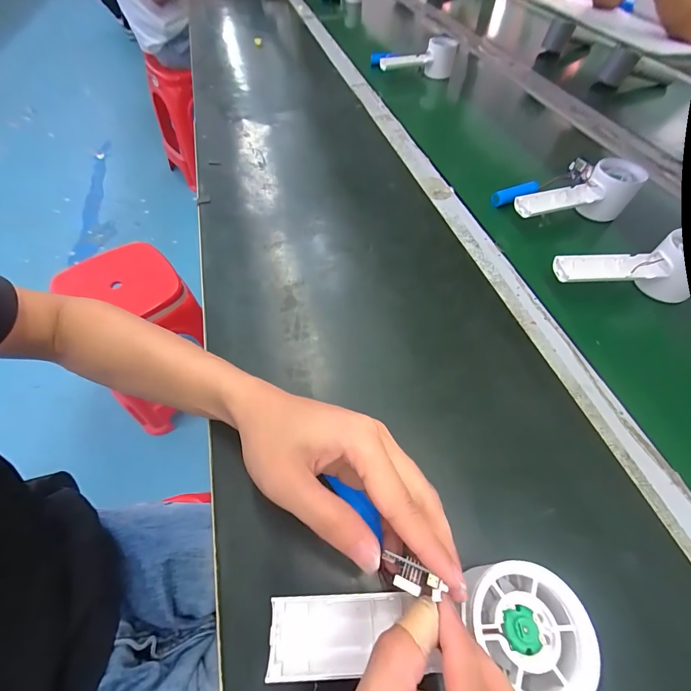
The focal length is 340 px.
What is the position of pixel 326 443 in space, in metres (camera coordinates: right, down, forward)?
(-0.010, 0.052, 0.180)

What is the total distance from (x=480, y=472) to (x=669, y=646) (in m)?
0.136

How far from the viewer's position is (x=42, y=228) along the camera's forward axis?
1531mm

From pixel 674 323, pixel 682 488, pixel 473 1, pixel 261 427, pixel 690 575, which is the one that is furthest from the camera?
pixel 473 1

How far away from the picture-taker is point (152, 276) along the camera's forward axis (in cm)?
83.0

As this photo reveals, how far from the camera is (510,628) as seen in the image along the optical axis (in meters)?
0.174

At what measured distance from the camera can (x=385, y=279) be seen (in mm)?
380

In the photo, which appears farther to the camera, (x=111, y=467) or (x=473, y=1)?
(x=473, y=1)

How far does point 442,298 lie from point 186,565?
1.253 ft

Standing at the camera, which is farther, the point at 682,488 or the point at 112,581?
the point at 112,581

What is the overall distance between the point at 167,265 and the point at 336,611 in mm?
841

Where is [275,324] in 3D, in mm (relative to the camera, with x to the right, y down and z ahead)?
(-70, -21, 339)

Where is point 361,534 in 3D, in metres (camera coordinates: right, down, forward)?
(0.008, 0.095, 0.171)

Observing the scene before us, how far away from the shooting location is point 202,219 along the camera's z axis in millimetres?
434

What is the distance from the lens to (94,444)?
1.033m

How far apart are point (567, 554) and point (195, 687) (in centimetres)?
31.9

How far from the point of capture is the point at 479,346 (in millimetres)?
329

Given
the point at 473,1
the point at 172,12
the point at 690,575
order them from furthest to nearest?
the point at 473,1 > the point at 172,12 > the point at 690,575

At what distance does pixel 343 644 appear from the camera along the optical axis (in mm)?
184

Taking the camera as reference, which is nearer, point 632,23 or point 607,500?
point 607,500

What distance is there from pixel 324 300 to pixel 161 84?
1.471 meters

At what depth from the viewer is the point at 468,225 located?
0.430 meters

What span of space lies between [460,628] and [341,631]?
0.242ft
